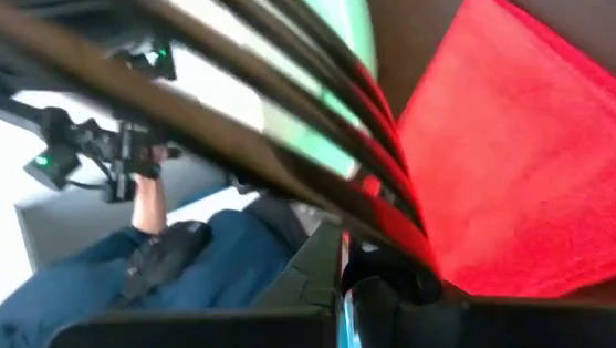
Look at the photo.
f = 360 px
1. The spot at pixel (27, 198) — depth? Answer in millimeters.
3204 millimeters
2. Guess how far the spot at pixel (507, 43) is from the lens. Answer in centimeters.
14.1 centimeters
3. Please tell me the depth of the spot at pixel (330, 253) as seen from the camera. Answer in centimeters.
7.9 centimeters
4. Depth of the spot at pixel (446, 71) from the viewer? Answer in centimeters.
17.2 centimeters
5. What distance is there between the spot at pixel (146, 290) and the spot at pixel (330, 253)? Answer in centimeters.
57.1 centimeters
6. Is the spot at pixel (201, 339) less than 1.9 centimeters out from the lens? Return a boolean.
False
